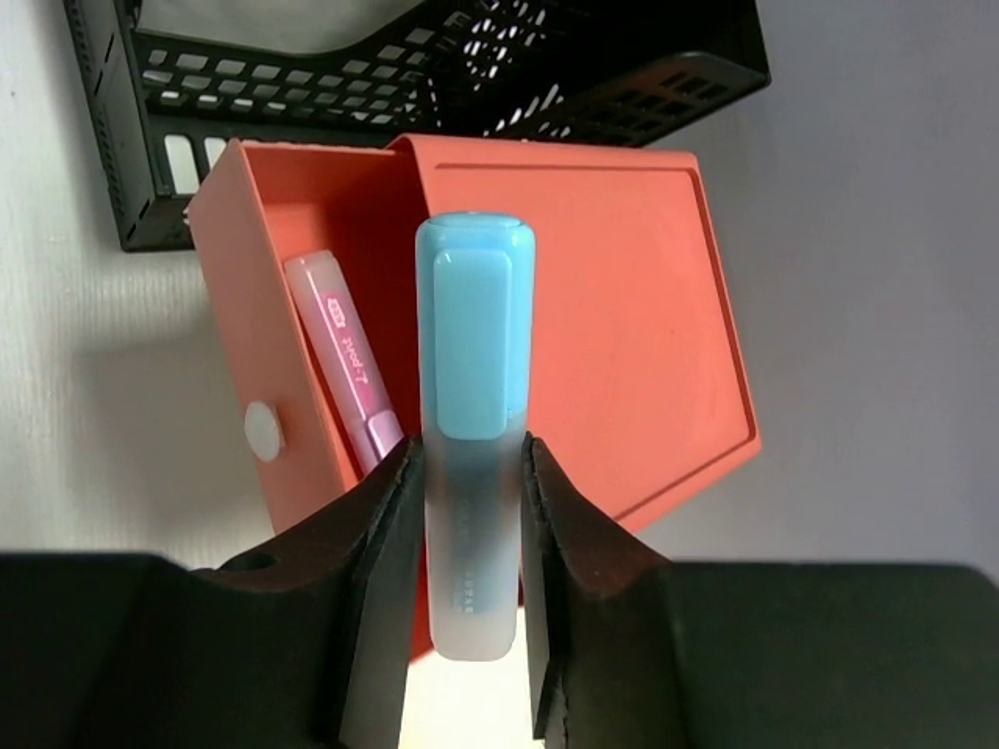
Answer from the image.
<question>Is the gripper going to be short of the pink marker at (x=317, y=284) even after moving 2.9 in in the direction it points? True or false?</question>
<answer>true</answer>
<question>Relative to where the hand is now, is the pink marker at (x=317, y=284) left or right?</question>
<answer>left</answer>
